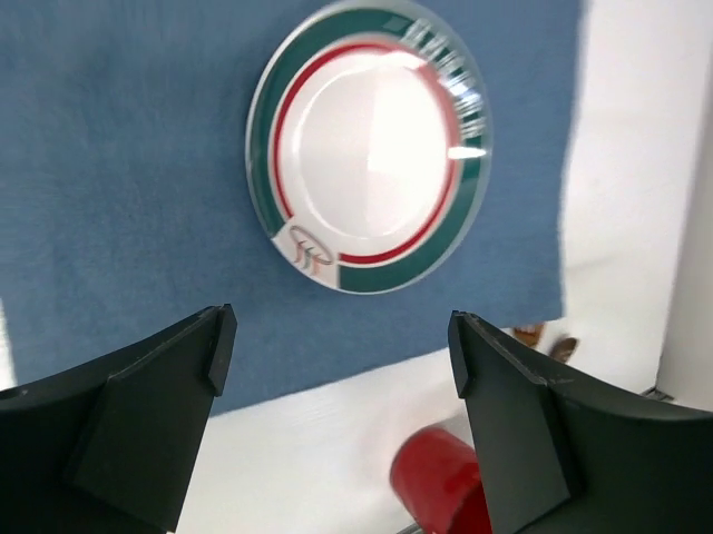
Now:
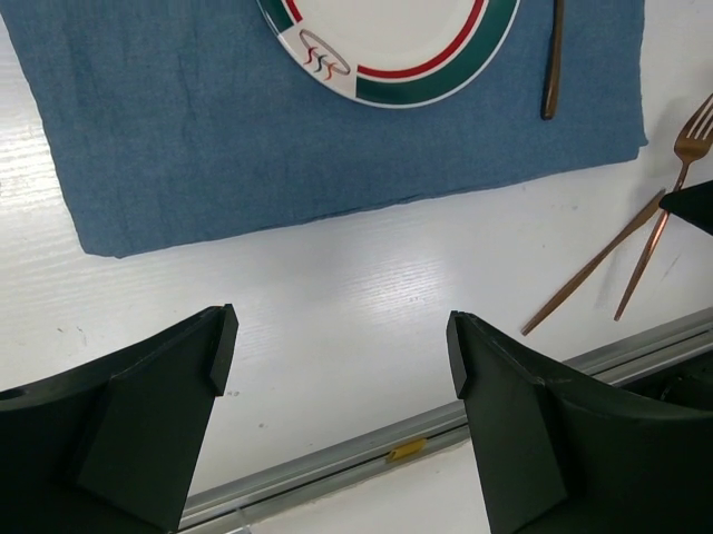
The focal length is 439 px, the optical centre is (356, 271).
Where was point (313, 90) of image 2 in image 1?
[299, 282]
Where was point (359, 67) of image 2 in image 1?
[340, 255]
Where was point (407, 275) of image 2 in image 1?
[364, 427]
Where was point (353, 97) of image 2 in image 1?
[335, 287]
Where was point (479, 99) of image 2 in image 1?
[438, 274]
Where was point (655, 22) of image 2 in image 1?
[570, 203]
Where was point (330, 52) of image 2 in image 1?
[315, 244]
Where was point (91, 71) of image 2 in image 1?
[73, 275]
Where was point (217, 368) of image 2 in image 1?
on the gripper
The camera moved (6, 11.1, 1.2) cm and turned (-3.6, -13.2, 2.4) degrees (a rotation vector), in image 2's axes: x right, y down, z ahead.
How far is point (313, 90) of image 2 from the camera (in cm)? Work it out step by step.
Match in image 1: (299, 282)
Lens distortion: small
Corrected for the turn = (299, 282) rotated by (3.6, 13.2, -2.4) degrees = (401, 255)
Disparity in y = 255 − 90 = 165 px
Pixels from centre = 255 − 271 = -16 px
Depth = (focal length × move down − pixels from centre × move ahead) ÷ disparity = (439 × 11.1 − (-16) × 1.2) ÷ 165 = (4872.9 − (-19.2)) ÷ 165 = 4892.1 ÷ 165 = 29.6 cm
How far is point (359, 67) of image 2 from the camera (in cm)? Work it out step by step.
Match in image 1: (340, 255)
Lens distortion: small
Corrected for the turn = (340, 255) rotated by (3.6, 13.2, -2.4) degrees = (441, 225)
Disparity in y = 225 − 67 = 158 px
Pixels from centre = 225 − 271 = -46 px
Depth = (focal length × move down − pixels from centre × move ahead) ÷ disparity = (439 × 11.1 − (-46) × 1.2) ÷ 158 = (4872.9 − (-55.2)) ÷ 158 = 4928.1 ÷ 158 = 31.2 cm
